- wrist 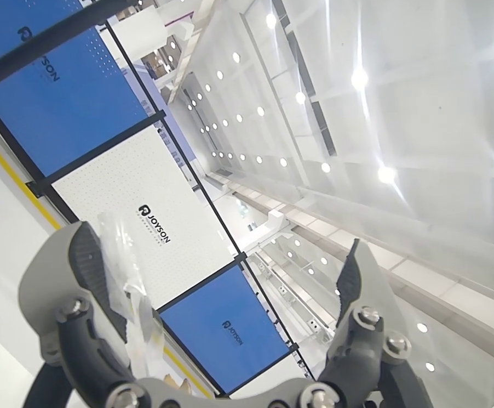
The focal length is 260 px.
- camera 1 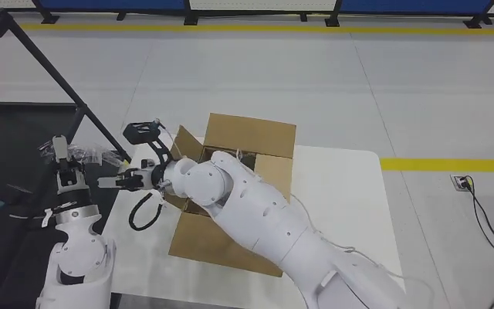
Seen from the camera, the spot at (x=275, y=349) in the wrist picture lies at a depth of 2.91 metres.
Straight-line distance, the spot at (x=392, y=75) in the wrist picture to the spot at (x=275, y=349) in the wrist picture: 7.82 metres.
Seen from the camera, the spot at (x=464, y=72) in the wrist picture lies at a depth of 6.08 metres.
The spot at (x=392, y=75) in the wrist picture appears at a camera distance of 7.54 metres.
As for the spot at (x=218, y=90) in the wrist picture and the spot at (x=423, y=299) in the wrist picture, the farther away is the spot at (x=218, y=90) in the wrist picture.
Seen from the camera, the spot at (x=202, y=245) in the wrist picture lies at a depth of 2.42 metres.
